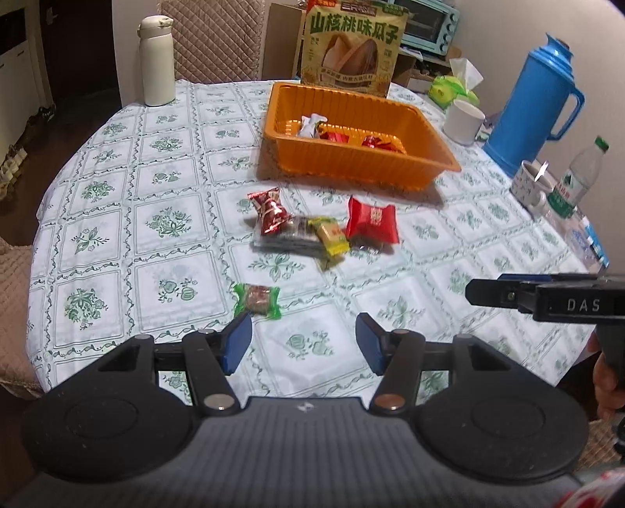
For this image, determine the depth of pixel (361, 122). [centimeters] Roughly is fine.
Roughly 50 cm
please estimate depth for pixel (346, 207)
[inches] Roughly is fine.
Roughly 14 in
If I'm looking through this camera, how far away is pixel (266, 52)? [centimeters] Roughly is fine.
Roughly 120 cm
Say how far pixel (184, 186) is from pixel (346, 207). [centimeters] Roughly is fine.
Roughly 21 cm
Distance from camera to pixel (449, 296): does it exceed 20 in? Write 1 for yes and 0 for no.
0
